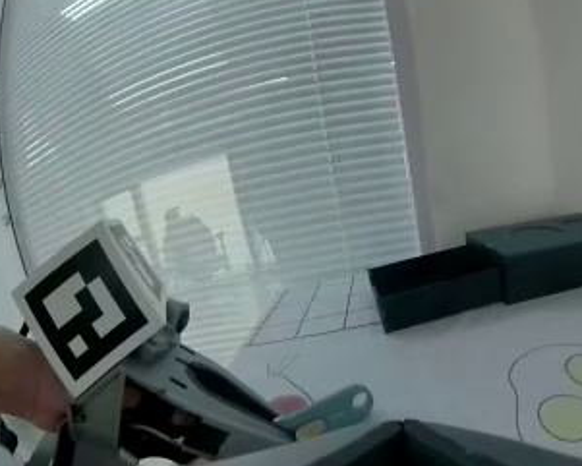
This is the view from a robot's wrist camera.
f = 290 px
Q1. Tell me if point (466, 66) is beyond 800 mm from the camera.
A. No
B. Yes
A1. A

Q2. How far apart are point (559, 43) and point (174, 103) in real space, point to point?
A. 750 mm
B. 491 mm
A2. A

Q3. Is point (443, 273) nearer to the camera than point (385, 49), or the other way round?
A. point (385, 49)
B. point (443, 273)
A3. B

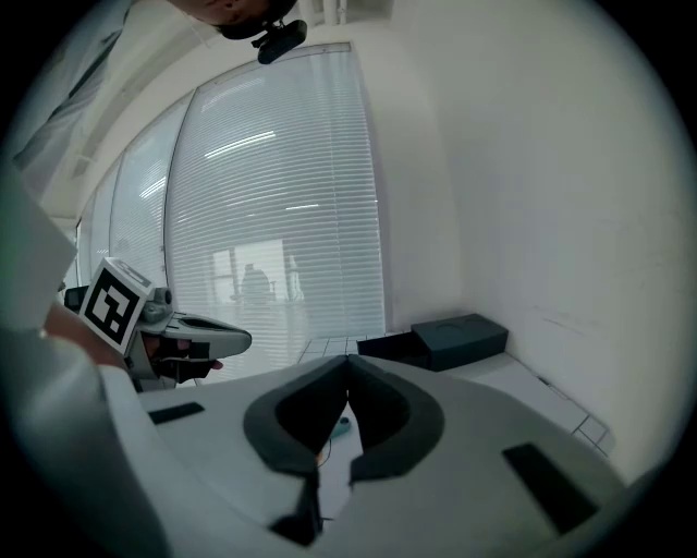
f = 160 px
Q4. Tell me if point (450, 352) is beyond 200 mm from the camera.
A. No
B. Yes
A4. B

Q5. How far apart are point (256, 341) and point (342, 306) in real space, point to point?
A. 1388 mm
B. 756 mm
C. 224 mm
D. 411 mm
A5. D

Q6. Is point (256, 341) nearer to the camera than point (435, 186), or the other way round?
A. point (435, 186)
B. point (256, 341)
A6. A

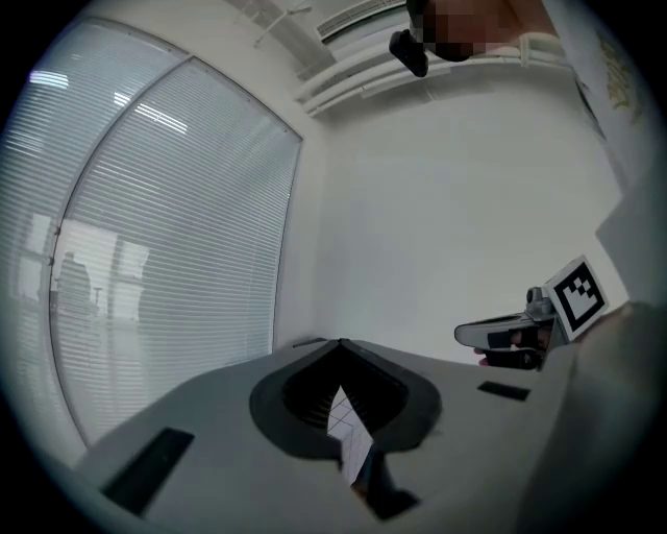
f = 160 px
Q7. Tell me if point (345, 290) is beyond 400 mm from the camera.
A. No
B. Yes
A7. B

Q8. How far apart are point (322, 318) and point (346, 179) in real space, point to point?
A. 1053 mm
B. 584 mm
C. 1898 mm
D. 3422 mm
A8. A

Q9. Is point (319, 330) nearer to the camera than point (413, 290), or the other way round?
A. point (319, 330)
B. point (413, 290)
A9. B

